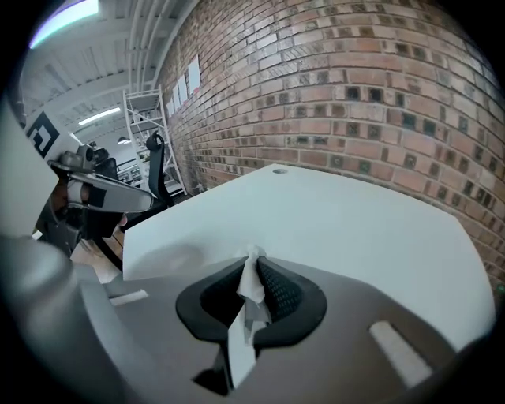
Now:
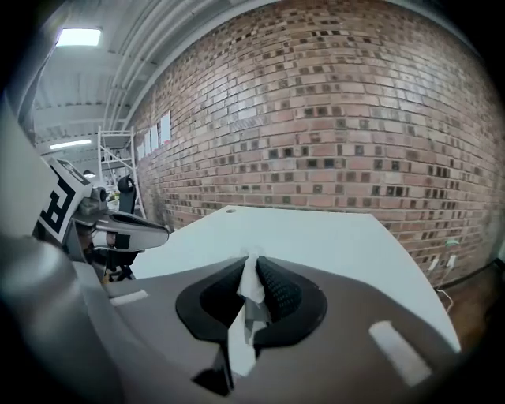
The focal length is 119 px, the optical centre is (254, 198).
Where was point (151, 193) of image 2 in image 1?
[183, 151]
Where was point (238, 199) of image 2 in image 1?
[290, 156]
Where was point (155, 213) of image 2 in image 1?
[188, 171]
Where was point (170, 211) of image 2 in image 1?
[203, 168]
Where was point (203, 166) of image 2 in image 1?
[242, 111]
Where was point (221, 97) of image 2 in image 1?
[266, 23]
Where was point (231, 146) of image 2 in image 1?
[284, 79]
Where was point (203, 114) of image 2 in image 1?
[242, 46]
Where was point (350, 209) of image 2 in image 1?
[437, 202]
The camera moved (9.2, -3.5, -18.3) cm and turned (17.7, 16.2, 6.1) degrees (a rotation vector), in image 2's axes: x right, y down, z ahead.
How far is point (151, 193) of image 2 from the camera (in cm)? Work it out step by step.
Same point in image 1: (183, 151)
Lens distortion: too large to triangulate
Estimated depth ≈ 138.8 cm
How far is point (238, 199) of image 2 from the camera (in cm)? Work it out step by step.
Same point in image 1: (290, 156)
Lens distortion: small
Without the rotation = (290, 156) rotated by (-17.7, -16.2, -6.1) degrees = (252, 194)
Disparity in x = 252 - 238 = 14 px
Pixels from centre = 252 - 254 = -2 px
Depth = (focal length × move right - pixels from centre × move ahead) / disparity = (119 × 9.2 - (-2) × (-18.3)) / 14 = (1094.8 - 36.6) / 14 = 1058.2 / 14 = 75.6 cm
